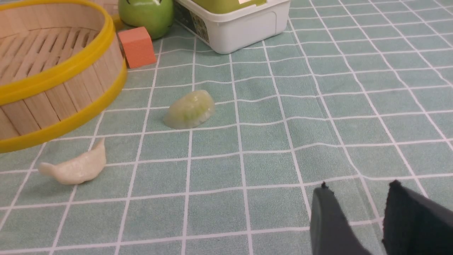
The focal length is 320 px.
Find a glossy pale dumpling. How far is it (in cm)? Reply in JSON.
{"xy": [191, 111], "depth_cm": 31.9}
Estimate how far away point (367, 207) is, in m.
0.246
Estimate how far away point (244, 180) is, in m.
0.271
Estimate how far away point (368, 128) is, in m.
0.309
